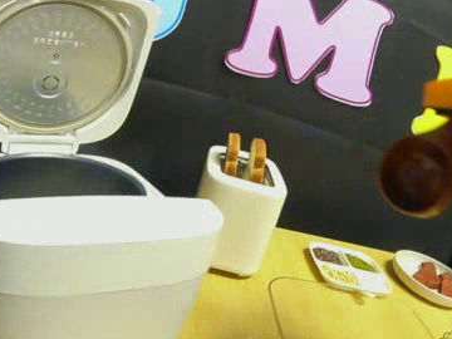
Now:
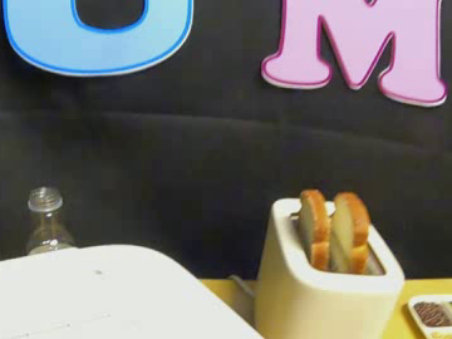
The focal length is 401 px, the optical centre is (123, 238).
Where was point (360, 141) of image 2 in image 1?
[294, 123]
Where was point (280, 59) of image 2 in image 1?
[240, 53]
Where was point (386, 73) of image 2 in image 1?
[321, 75]
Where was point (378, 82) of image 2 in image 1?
[314, 81]
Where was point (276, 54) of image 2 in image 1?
[238, 49]
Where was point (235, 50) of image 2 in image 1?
[209, 42]
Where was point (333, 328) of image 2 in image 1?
[234, 218]
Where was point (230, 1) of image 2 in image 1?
[215, 6]
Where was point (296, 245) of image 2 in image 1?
[216, 163]
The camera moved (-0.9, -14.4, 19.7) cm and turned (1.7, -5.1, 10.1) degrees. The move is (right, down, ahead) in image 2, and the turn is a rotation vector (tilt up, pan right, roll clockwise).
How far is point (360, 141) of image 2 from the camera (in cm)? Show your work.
Same point in image 1: (294, 123)
Lens distortion: too large to triangulate
Estimated depth ≈ 52.0 cm
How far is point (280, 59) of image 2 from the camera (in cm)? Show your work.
Same point in image 1: (240, 53)
Lens distortion: too large to triangulate
Estimated depth ≈ 49.7 cm
